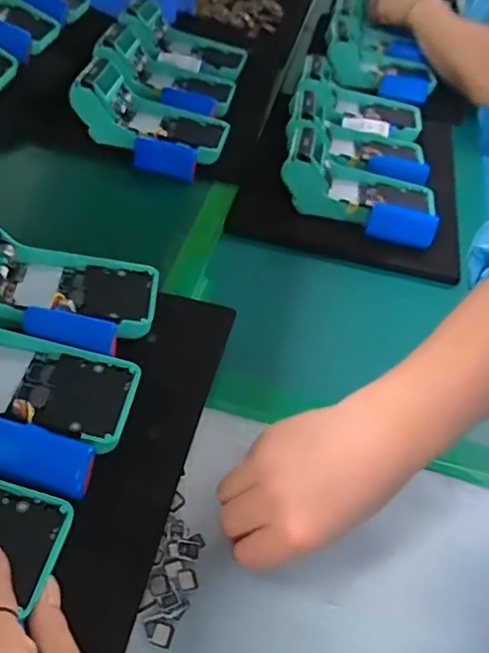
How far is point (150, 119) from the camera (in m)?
0.592
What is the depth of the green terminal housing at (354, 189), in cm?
61.3
